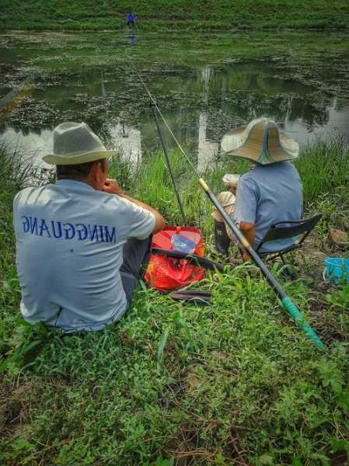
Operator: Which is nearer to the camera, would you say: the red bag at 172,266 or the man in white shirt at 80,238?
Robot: man in white shirt
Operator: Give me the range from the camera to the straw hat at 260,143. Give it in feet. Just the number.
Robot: 7.6
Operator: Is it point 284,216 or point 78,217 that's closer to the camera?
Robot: point 78,217
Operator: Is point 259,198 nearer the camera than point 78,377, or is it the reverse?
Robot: point 78,377
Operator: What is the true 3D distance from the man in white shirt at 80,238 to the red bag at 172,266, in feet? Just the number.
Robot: 2.5
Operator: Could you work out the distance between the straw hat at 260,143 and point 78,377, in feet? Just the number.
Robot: 4.6
